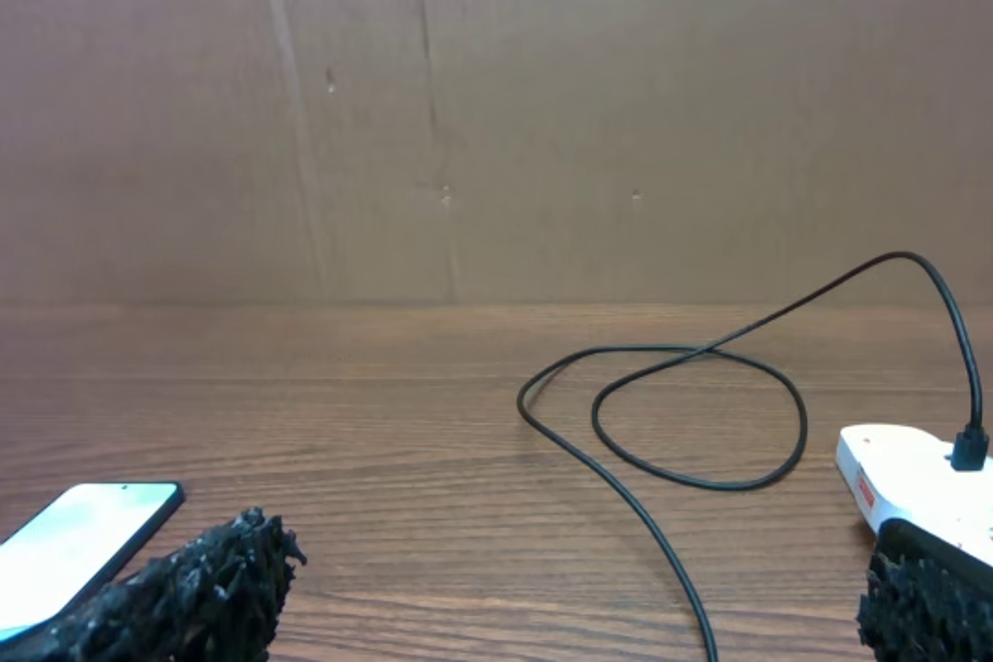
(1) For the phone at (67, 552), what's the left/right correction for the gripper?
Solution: It comes to 28.7 cm to the left.
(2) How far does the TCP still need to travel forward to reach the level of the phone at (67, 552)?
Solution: 17.2 cm more.
